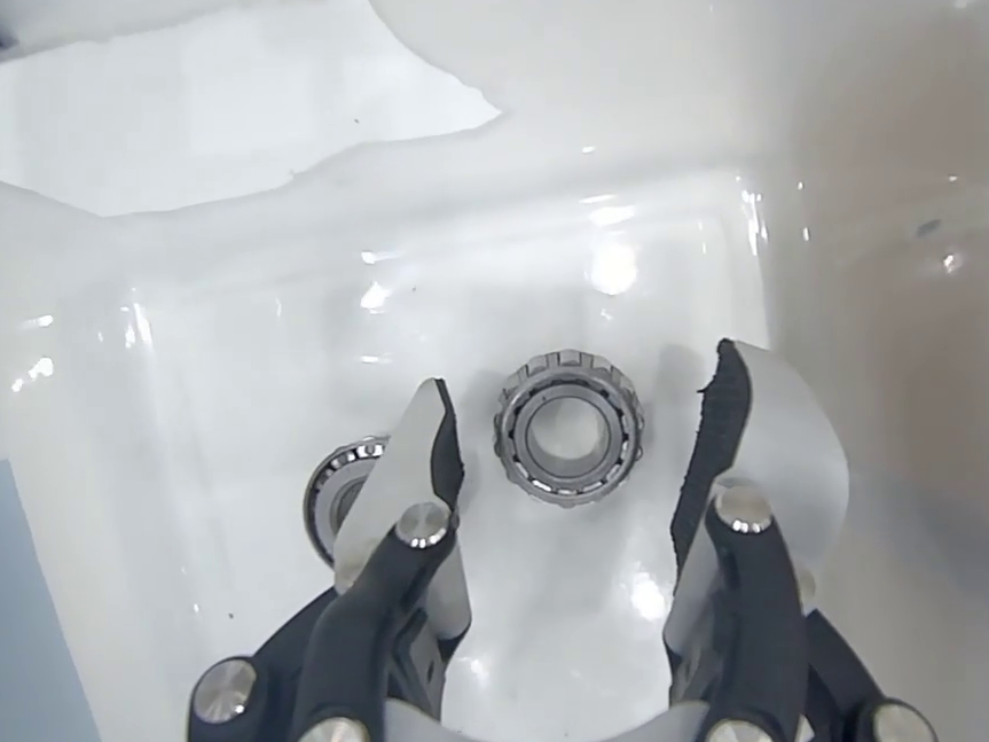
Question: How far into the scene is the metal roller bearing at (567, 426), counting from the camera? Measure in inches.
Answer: about 5.4 inches

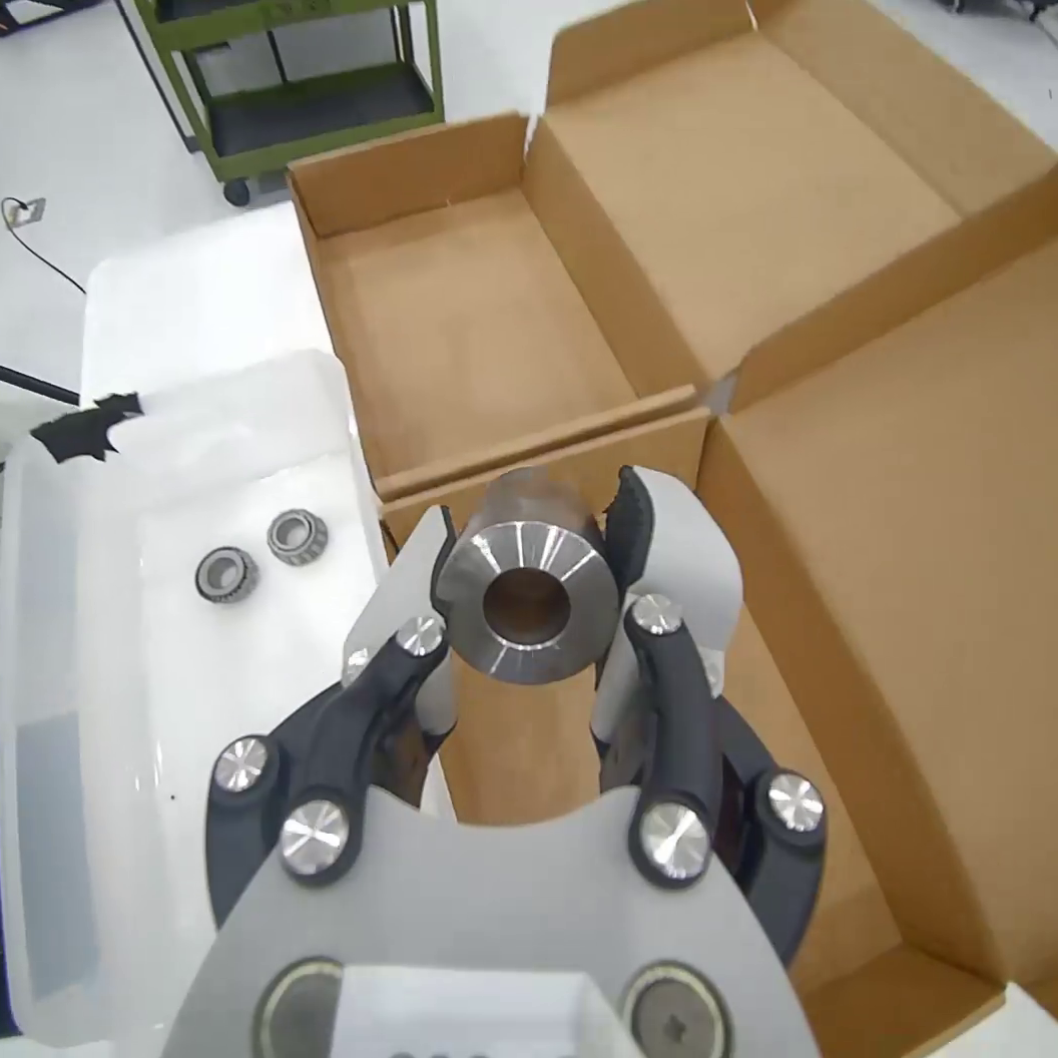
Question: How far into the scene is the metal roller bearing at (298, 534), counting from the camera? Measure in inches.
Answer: about 12.9 inches

